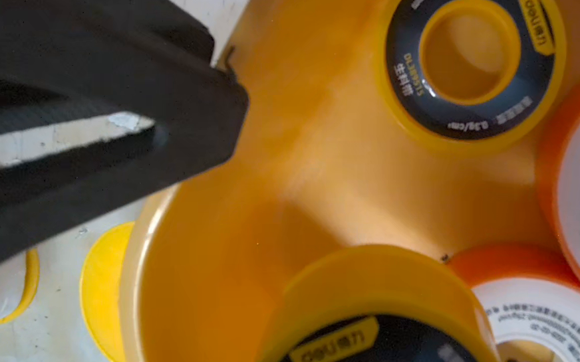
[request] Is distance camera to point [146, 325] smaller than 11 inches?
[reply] yes
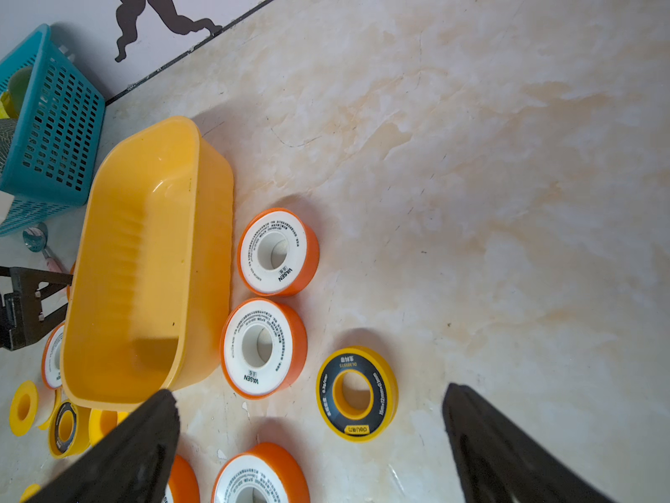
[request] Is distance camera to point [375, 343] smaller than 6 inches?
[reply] no
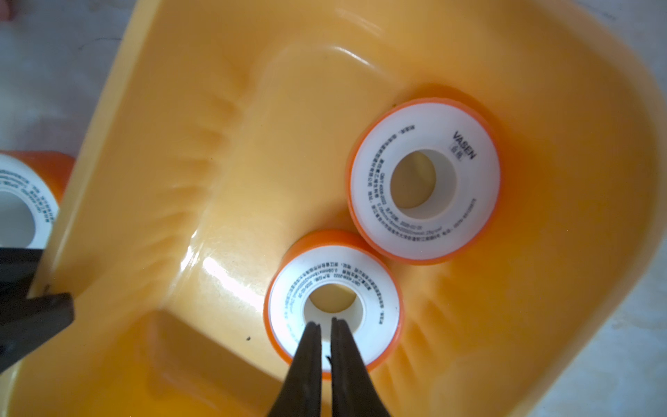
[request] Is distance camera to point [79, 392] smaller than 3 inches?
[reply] no
